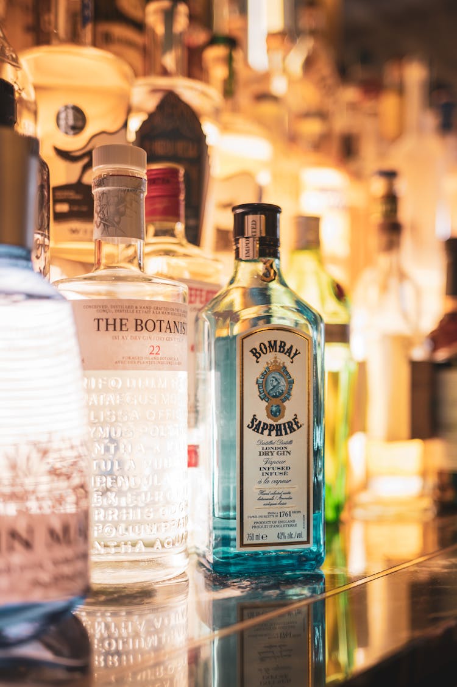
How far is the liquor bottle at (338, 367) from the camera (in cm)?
87.6
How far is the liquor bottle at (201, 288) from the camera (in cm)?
71.1
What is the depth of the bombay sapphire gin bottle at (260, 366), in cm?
59.7
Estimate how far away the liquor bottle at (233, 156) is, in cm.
92.7
